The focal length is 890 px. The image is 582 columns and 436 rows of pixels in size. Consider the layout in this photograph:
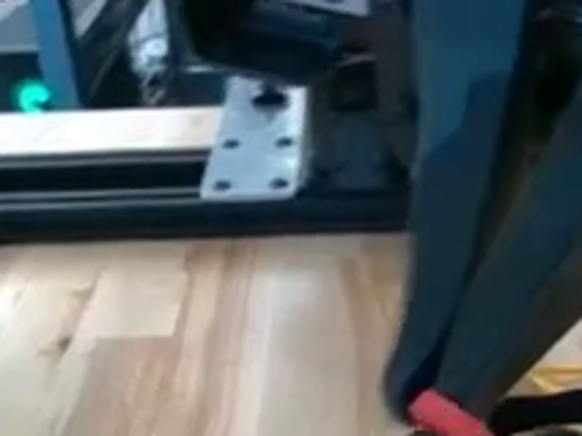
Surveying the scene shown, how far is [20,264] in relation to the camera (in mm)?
474

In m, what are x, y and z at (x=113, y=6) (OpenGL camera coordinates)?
(-0.349, 0.422, -1.930)

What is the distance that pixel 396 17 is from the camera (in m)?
0.155

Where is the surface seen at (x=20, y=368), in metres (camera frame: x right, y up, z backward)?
(-0.114, -0.066, -0.397)

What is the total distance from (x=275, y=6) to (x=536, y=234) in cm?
10.2

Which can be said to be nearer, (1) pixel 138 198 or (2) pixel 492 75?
(2) pixel 492 75

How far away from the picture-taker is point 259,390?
1.207 ft

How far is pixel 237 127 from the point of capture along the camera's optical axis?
1.807 feet

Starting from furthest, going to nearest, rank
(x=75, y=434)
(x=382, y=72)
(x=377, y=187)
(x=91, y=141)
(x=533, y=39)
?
(x=91, y=141) > (x=377, y=187) > (x=75, y=434) > (x=382, y=72) > (x=533, y=39)

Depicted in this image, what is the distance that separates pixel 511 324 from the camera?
11.4 cm

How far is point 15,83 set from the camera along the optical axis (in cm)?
197.9

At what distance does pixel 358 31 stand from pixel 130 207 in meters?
0.307

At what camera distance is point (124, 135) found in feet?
1.992

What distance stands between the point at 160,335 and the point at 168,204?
92 mm

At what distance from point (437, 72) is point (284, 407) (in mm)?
244

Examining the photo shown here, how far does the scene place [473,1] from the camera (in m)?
0.137

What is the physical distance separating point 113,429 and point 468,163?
264 millimetres

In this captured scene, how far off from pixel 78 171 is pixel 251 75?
0.342 meters

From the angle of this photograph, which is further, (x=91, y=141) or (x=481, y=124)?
(x=91, y=141)

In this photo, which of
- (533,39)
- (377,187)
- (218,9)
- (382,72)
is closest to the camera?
(533,39)

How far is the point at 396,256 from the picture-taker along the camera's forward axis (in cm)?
45.3

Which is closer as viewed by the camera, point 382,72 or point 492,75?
point 492,75

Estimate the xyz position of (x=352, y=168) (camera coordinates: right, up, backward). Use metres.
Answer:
(0.034, 0.025, -0.476)
